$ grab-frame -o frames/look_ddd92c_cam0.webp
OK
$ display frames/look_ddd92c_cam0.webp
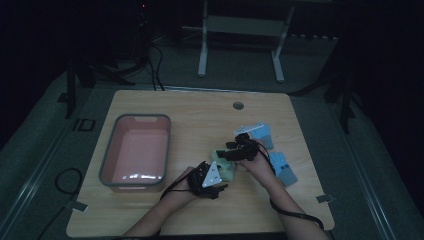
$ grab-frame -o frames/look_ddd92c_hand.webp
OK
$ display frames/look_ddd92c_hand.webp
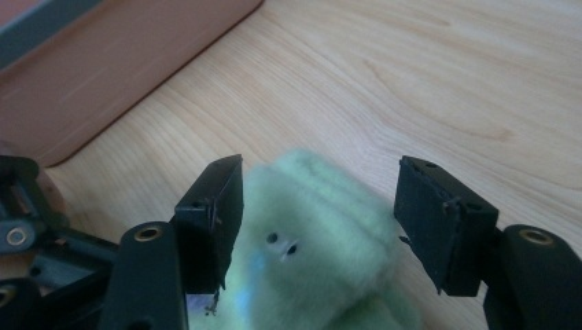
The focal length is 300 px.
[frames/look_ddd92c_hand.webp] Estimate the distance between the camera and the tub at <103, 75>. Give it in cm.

~21.0 cm.

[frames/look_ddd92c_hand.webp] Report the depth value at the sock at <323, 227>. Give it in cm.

~13.4 cm.

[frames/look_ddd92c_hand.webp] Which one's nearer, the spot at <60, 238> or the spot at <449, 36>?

The spot at <60, 238>.

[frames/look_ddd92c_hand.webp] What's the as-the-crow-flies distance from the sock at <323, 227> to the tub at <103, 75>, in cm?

~18.9 cm.

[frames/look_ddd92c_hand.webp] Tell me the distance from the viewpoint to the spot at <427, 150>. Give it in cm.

~16.2 cm.

